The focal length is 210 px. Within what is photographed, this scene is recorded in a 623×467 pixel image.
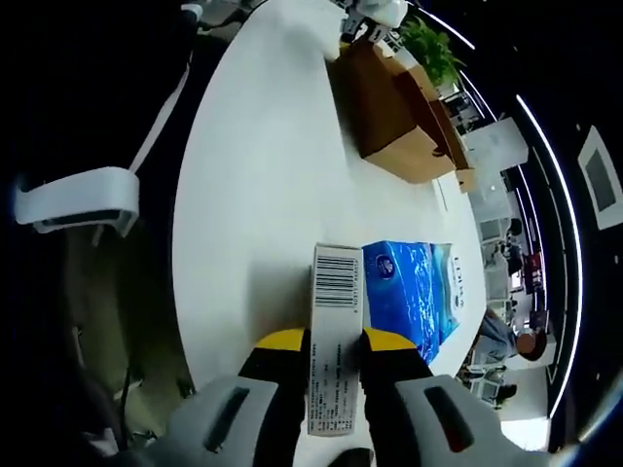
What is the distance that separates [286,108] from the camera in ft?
0.649

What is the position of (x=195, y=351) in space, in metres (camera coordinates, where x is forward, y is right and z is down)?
(0.099, -0.084, 0.074)

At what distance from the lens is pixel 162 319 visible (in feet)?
0.304

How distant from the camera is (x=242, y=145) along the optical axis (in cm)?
15.5

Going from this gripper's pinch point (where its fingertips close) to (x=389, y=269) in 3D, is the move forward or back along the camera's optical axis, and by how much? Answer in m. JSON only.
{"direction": "forward", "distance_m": 0.029}

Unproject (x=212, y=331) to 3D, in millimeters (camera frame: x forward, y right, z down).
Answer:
(111, -74, 62)

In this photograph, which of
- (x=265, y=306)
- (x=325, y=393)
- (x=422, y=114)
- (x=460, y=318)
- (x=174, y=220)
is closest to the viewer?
(x=325, y=393)

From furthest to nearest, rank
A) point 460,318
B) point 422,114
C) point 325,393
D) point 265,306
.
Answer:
point 422,114 → point 460,318 → point 265,306 → point 325,393

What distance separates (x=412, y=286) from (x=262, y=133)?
195 millimetres

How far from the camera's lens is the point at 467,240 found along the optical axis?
0.611m

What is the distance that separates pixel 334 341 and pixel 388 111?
0.879 feet

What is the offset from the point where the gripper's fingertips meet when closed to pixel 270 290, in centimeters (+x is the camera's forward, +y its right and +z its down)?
(1.8, -5.1, -1.6)

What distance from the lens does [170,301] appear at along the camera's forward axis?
0.100 m

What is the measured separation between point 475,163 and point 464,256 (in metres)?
0.791

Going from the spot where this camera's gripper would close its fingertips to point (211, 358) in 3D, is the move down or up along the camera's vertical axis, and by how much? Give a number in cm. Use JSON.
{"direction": "down", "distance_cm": 2.5}

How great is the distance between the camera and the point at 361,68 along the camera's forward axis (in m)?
0.261

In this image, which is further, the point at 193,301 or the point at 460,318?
the point at 460,318

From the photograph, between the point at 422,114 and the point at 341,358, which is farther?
the point at 422,114

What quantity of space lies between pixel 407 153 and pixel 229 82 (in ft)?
0.784

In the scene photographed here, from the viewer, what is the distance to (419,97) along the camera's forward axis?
33.1 cm

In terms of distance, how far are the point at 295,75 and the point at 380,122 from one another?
13.9cm

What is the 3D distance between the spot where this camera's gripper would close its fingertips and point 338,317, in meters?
0.027

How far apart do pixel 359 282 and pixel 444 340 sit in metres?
0.194

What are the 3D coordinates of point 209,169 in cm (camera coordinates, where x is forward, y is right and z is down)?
(13.3, -8.7, -5.2)

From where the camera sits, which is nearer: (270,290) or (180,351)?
(180,351)

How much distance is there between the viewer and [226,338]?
11.6 centimetres

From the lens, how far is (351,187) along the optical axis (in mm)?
233
